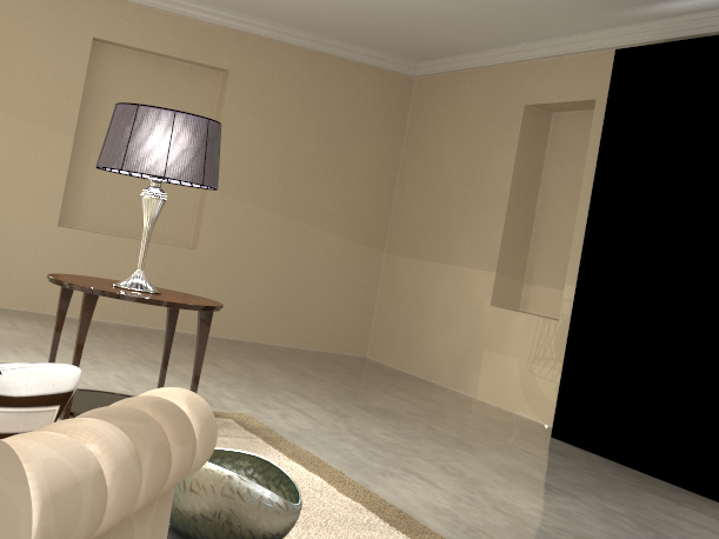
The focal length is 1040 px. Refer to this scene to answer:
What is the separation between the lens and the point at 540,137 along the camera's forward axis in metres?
6.99

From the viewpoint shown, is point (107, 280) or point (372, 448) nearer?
point (107, 280)

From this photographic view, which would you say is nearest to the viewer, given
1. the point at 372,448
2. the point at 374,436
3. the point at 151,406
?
the point at 151,406

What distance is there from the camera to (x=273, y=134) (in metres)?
7.71

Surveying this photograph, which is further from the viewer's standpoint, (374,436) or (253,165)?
(253,165)

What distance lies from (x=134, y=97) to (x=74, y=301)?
5.00ft

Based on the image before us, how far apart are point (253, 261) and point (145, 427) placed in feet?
21.3

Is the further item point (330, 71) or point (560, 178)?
point (330, 71)

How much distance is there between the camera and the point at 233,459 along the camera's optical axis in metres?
2.25

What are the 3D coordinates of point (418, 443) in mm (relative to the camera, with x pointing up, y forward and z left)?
(-777, 4806, -259)

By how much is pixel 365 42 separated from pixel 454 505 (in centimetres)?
483

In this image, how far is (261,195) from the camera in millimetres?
7713

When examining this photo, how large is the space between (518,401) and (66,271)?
10.3 ft

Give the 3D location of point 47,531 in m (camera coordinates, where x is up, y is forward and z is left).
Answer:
(-0.24, 0.94, 0.28)

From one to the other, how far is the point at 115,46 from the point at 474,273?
2.98 meters

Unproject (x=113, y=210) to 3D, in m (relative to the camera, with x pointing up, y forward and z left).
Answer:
(0.42, 7.35, 1.76)

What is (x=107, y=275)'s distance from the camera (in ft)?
23.7

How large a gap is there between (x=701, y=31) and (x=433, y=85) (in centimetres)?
270

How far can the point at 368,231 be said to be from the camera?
26.8 feet

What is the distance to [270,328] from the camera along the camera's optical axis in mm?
7850

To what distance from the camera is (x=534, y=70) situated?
686 centimetres

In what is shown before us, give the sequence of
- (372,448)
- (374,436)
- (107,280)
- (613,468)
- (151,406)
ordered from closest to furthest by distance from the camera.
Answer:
(151,406) → (107,280) → (372,448) → (374,436) → (613,468)

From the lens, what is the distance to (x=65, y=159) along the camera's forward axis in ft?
23.0
